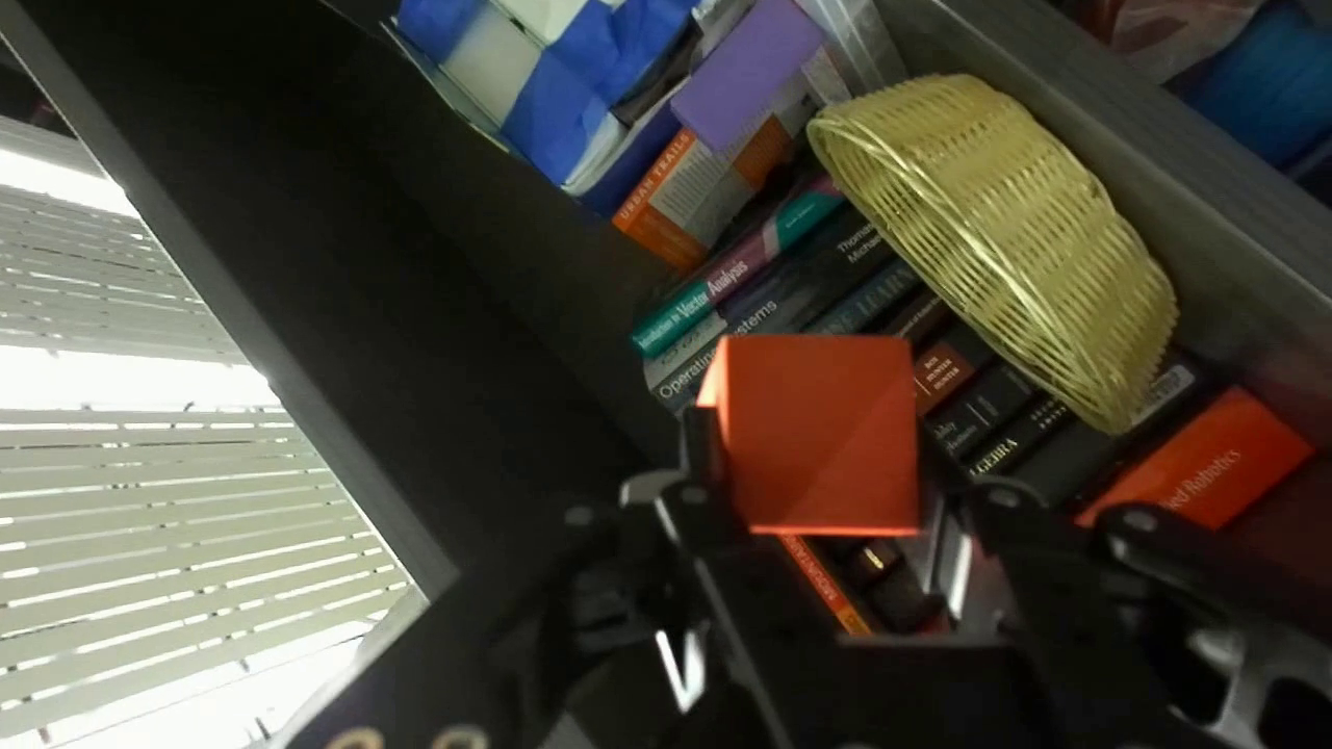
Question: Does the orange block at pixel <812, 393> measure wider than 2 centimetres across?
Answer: yes

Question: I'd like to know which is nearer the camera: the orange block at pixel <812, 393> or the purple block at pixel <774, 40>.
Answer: the orange block

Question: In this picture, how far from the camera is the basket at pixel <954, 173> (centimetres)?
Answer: about 31.5 centimetres

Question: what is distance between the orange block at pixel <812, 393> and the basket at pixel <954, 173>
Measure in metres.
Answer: about 0.208 metres

